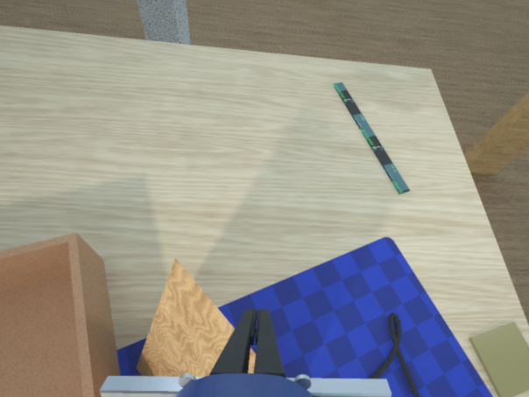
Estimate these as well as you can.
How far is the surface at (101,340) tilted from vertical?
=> approx. 0°
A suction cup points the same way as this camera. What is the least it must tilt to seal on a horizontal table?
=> approx. 30°
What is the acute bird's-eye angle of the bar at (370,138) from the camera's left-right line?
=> approx. 70°
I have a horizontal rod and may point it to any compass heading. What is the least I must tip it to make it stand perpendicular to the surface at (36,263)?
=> approx. 0°
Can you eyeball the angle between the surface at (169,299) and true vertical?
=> approx. 23°
